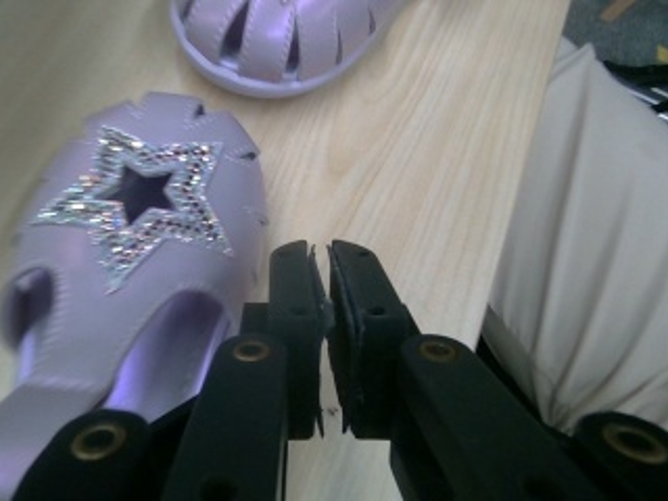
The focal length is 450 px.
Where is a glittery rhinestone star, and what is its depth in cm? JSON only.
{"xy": [132, 218], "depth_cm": 10.8}
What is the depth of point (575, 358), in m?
0.307
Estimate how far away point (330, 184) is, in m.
0.175
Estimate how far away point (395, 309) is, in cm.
7.9
